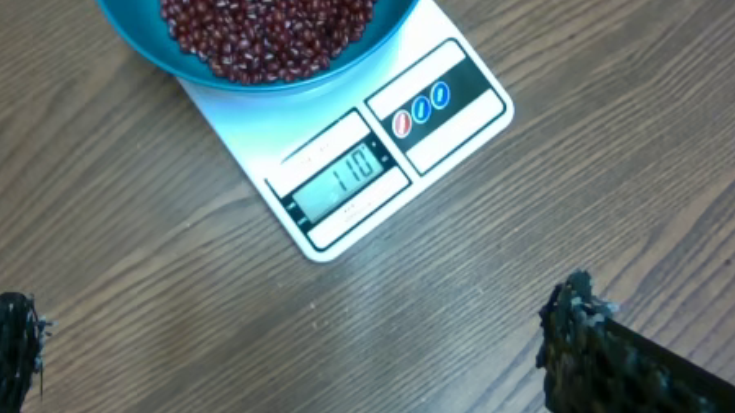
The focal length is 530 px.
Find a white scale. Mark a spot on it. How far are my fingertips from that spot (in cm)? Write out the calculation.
Where the fingertips would meet: at (290, 324), depth ≈ 9.5 cm
White scale: at (343, 146), depth ≈ 30.7 cm
Ahead = object depth - fingertip depth = 30.7 - 9.5 = 21.2 cm
Right of the fingertips ≈ 2.9 cm
Down from the fingertips ≈ -2.8 cm
Total distance = √(ahead² + right² + down²) = √(21.2² + 2.9² + (-2.8)²) = 21.6 cm
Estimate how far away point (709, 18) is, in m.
0.337
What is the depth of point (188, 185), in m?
0.325
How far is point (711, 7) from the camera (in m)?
0.338
